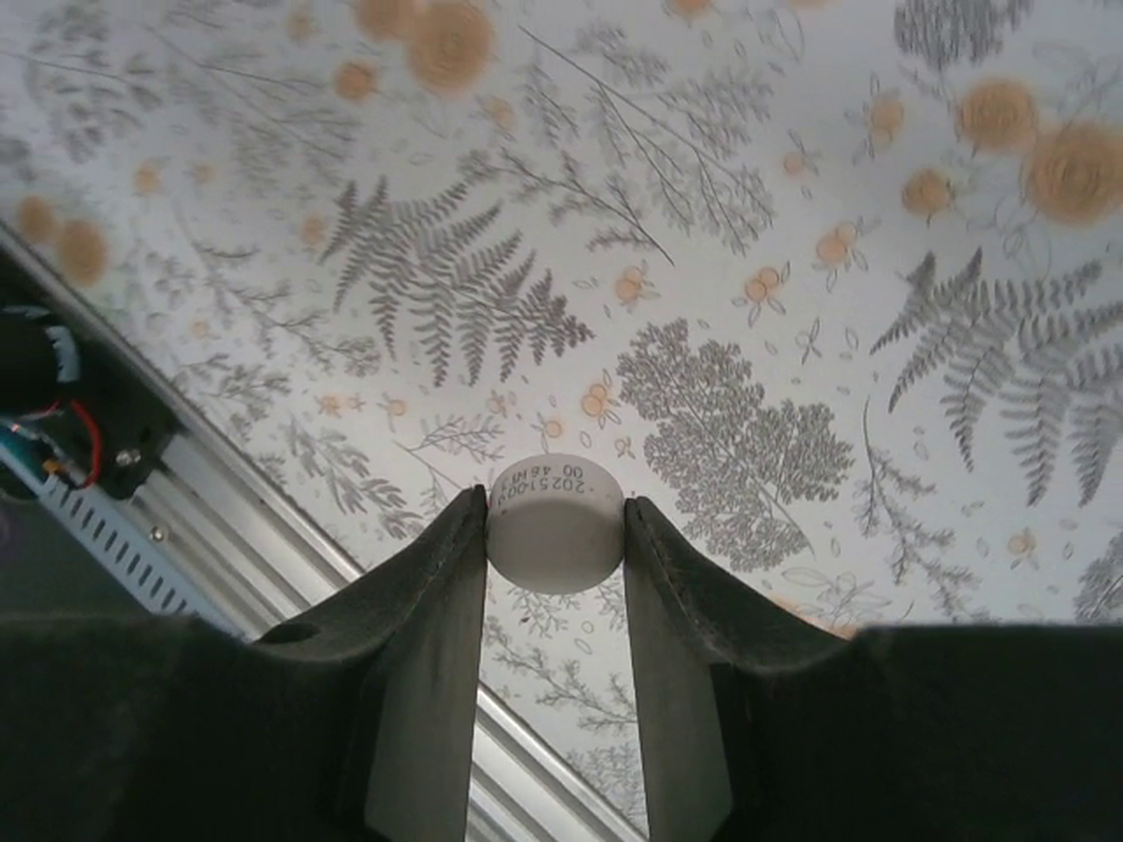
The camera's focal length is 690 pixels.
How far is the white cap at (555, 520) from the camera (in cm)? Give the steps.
True span ≈ 2.9 cm
Edge pixels: (555, 455), (555, 593)
Apparent span = 593 - 455 = 138 px
Distance from the camera = focal length · true span / apparent span = 690 · 2.9 / 138 = 14.5 cm
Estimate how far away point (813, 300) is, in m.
0.316
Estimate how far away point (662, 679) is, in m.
0.093
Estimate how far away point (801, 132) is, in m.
0.309
